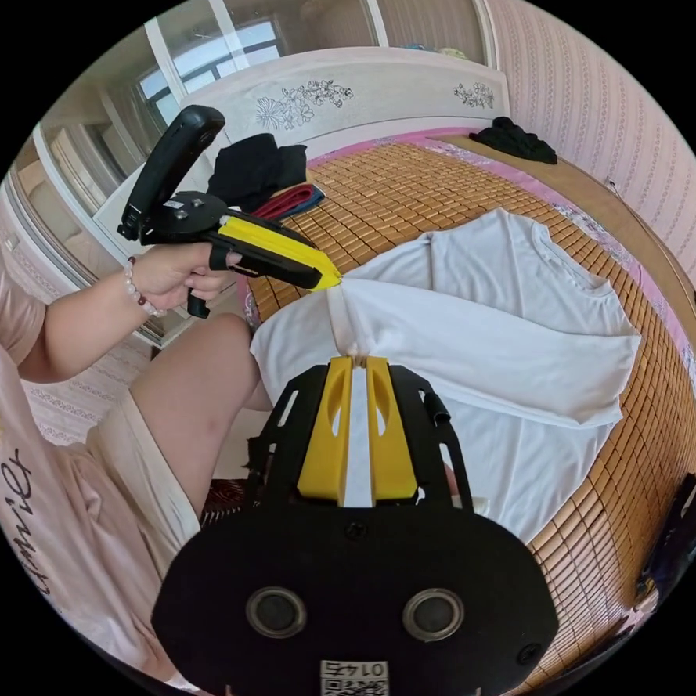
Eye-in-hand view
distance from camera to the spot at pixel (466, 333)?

24.0 cm

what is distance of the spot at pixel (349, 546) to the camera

3.8 cm

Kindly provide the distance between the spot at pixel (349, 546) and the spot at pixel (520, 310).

33.8 cm

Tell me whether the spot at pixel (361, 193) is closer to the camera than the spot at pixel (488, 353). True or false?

False

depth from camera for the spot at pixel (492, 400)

20.6 cm

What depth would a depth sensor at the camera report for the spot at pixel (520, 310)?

25.0 cm

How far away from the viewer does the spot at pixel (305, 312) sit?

30.5 cm

